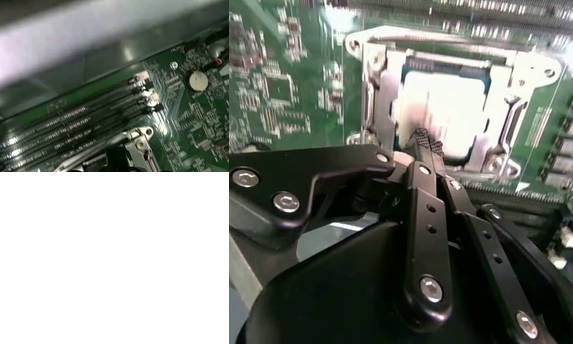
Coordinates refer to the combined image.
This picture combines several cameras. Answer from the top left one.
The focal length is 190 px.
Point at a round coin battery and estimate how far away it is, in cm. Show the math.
Pixel: (198, 79)
Edge pixels: (186, 80), (208, 80)
Apparent size = 208 - 186 = 22 px
Actual size ~ 2.2 cm
Distance from the camera = focal length * actual size / apparent size = 190 * 2.2 / 22 = 19.0 cm
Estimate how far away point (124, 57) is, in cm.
12.5
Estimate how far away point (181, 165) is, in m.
0.176
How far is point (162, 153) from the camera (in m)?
0.175
